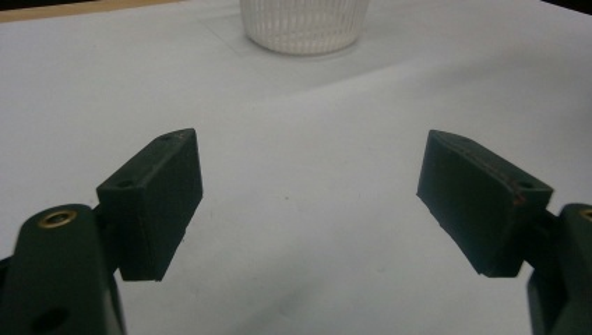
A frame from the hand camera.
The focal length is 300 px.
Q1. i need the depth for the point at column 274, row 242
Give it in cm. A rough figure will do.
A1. roughly 15 cm

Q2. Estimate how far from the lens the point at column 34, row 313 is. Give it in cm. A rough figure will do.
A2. roughly 5 cm

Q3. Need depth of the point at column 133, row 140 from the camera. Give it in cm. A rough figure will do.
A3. roughly 20 cm

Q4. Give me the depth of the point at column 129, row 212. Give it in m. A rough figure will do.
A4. roughly 0.07 m

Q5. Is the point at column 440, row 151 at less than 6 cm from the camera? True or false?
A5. false

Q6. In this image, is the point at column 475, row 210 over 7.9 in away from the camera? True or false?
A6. false

